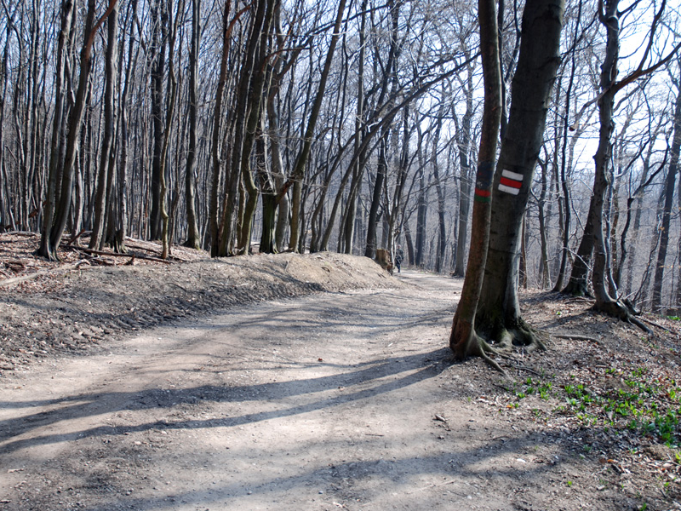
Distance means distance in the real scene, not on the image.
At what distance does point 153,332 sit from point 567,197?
10.9 m

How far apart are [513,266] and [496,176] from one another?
128cm

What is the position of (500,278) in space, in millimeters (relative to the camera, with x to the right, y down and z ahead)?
(2118, 300, 6267)

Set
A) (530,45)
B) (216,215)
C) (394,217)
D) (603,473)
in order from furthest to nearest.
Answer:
(394,217)
(216,215)
(530,45)
(603,473)

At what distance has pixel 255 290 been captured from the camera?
33.9ft

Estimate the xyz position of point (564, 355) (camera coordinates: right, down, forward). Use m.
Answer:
(2.96, 1.32, 6.27)

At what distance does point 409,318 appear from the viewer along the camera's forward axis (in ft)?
31.5

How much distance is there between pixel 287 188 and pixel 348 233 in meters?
5.84

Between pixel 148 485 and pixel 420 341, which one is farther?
pixel 420 341

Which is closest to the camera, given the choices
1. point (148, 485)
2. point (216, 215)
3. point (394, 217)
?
point (148, 485)

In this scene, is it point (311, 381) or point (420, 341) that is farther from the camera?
point (420, 341)

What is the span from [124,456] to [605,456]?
3716 mm

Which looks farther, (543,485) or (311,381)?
(311,381)

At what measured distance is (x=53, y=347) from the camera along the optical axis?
569 cm

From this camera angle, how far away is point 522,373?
5.50 metres

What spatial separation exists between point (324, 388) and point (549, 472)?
7.69 feet

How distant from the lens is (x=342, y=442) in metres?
3.86

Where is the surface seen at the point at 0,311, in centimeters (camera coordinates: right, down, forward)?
(-449, 74, 606)

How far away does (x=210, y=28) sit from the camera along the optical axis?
84.1ft

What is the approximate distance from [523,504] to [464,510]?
427 mm

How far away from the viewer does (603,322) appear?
8.26 metres

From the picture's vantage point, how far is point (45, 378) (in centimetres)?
482

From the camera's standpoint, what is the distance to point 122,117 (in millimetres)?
16717
